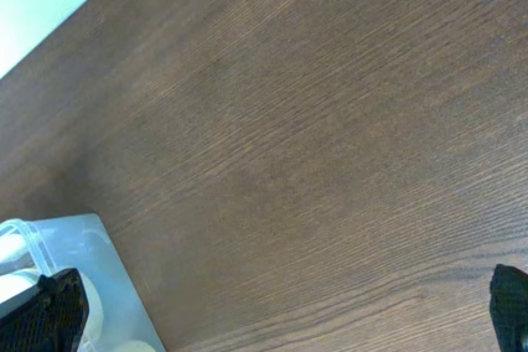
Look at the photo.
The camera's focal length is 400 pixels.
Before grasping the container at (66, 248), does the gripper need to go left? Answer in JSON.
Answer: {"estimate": true}
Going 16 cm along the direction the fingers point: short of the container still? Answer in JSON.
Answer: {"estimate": true}
